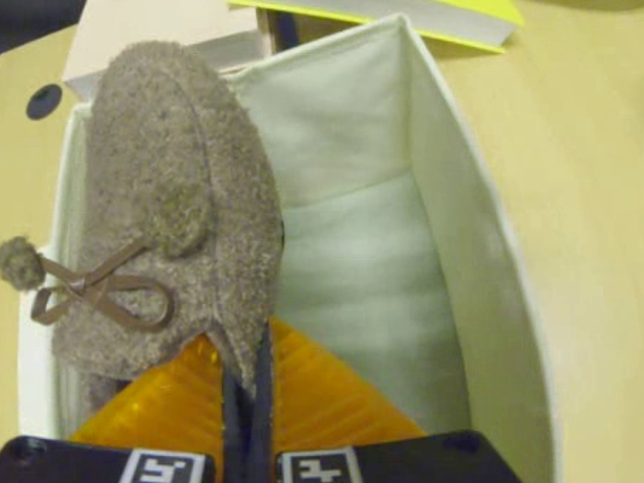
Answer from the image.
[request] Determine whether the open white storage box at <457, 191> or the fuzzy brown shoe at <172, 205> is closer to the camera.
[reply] It looks like the fuzzy brown shoe is nearer.
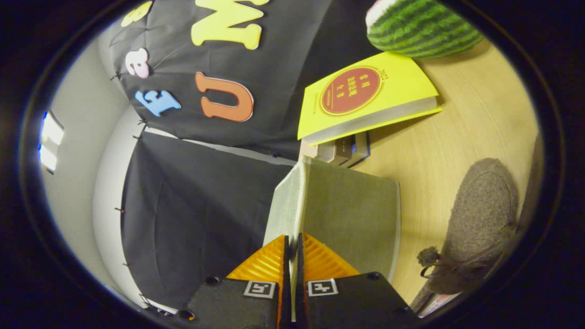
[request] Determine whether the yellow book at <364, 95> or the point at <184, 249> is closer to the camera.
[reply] It looks like the yellow book at <364, 95> is nearer.
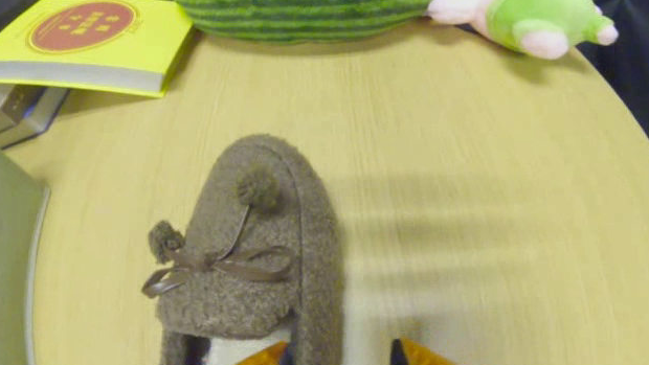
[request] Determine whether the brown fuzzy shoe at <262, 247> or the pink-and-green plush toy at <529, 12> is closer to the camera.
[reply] It looks like the brown fuzzy shoe is nearer.
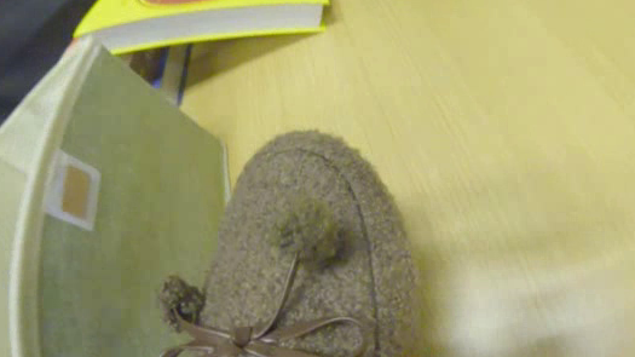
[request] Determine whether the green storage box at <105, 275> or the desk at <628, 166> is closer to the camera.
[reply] It looks like the green storage box is nearer.
